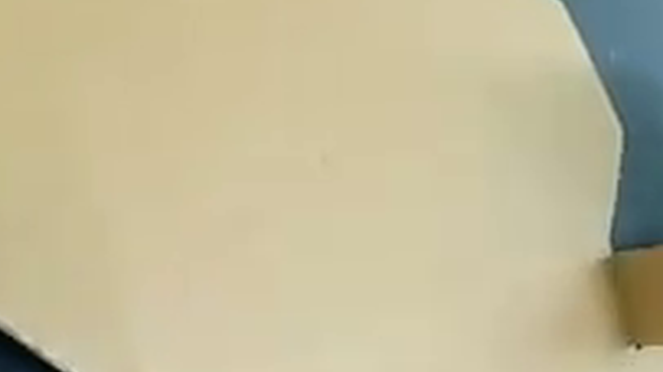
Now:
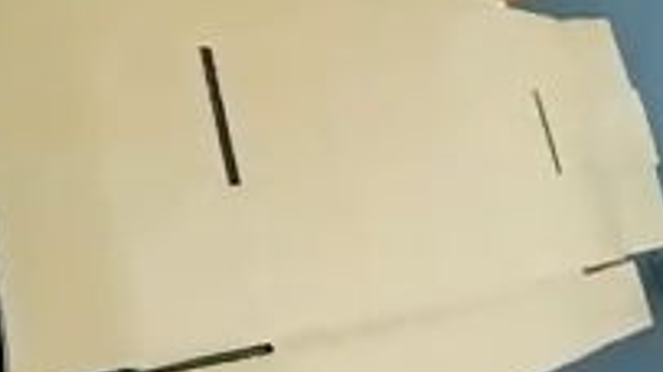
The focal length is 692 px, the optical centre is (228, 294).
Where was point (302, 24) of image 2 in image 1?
out of view
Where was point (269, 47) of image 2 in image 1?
out of view
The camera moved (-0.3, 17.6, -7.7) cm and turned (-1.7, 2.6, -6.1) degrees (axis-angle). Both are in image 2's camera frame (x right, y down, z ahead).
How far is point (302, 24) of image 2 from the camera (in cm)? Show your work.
Same point in image 1: out of view, so can't triangulate
Depth: about 22.2 cm
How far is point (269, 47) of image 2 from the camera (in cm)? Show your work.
Same point in image 1: out of view, so can't triangulate
Depth: about 21.2 cm
